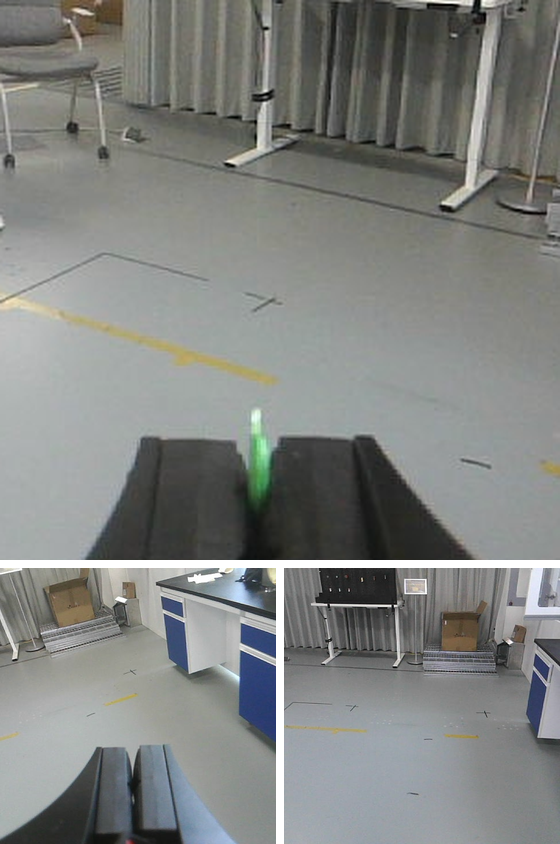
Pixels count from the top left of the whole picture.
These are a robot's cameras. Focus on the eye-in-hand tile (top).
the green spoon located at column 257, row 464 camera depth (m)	0.11
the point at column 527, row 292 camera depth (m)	3.03
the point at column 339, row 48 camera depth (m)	4.54
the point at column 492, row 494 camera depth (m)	1.97
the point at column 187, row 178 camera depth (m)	4.02
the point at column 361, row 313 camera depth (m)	2.80
